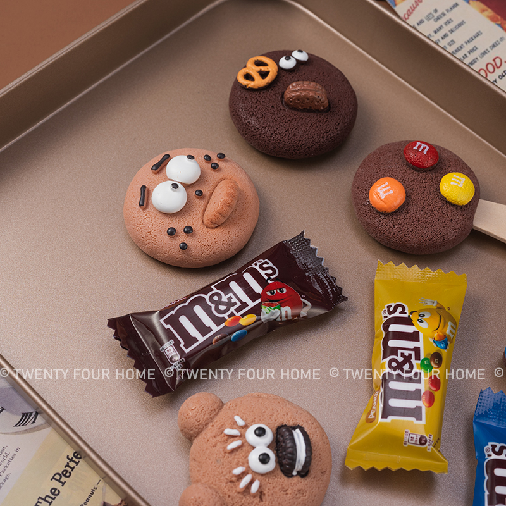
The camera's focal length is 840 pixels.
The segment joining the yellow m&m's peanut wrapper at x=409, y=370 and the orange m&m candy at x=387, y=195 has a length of 7.0 cm.
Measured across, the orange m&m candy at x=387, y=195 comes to 1.4 cm.
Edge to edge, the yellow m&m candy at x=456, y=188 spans 1.4 cm.
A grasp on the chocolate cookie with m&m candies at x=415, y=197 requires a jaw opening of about 5.0 cm.
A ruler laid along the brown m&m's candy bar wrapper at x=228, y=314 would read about 8.1 cm.
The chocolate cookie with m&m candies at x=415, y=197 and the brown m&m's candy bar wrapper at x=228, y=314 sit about 8.9 cm from each other.
